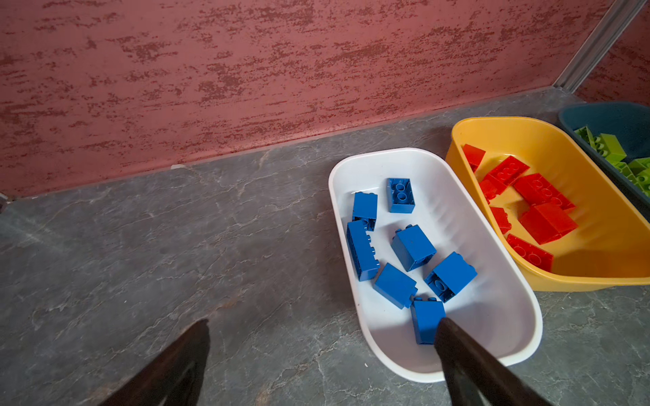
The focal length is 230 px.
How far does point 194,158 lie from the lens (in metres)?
0.443

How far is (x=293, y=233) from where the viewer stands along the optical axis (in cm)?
33.0

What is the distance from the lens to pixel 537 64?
50.5 centimetres

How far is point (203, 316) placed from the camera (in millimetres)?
271

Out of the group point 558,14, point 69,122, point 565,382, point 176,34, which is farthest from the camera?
point 558,14

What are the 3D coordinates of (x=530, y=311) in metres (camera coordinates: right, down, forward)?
(0.185, 0.092, 0.203)

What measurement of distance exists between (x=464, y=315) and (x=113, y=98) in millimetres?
544

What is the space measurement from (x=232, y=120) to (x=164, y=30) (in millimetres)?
143

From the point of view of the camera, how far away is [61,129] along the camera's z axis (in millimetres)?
351

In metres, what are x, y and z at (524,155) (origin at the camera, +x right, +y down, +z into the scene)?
(0.337, -0.072, 0.380)

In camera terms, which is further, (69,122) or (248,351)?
(69,122)

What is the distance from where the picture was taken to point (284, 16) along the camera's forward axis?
1.036 feet

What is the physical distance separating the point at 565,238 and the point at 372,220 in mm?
260

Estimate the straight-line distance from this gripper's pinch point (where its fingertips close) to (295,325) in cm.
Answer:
18.9

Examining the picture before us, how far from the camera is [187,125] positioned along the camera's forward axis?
396 millimetres

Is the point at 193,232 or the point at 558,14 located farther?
the point at 558,14

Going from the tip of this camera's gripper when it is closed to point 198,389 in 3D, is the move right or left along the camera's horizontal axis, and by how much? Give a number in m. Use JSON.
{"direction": "left", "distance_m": 0.046}

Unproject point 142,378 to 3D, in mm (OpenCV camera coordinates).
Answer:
(-51, 47, 65)

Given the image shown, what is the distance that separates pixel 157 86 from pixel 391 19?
368mm

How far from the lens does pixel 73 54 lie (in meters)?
0.291

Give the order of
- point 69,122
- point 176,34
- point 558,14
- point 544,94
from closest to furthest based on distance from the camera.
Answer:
point 176,34, point 69,122, point 558,14, point 544,94

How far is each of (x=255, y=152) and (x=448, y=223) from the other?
13.47 inches

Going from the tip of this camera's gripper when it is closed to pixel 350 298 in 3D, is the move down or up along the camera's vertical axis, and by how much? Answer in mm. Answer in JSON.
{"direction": "down", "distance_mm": 59}

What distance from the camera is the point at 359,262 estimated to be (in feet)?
0.872

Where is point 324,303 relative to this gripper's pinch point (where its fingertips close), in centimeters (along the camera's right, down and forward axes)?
(0.3, 6.3, 18.1)

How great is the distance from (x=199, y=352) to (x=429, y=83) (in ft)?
1.754

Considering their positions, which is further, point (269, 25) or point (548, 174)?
point (548, 174)
